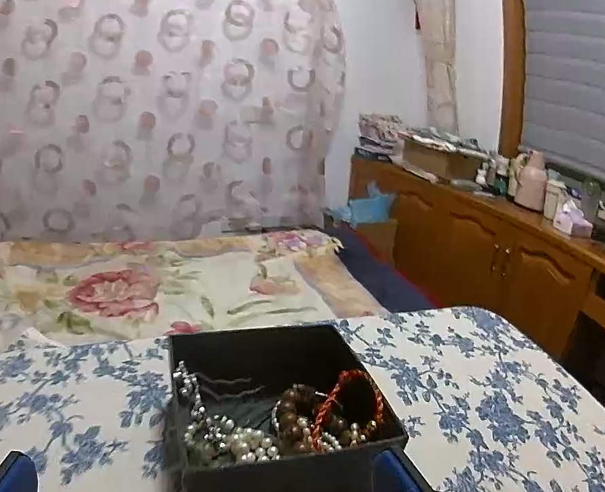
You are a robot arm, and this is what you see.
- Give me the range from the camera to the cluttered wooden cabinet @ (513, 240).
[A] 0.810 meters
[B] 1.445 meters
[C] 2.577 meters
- [B] 1.445 meters
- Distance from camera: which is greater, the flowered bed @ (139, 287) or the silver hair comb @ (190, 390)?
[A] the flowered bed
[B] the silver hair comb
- [A] the flowered bed
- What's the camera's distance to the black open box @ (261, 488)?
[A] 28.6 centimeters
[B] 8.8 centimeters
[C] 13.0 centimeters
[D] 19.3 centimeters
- [D] 19.3 centimeters
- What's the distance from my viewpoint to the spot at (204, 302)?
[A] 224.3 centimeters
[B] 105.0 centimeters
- [B] 105.0 centimeters
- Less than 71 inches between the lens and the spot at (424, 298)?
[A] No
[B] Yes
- [B] Yes
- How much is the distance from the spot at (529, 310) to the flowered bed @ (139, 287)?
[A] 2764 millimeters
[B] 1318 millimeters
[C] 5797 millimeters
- [B] 1318 millimeters
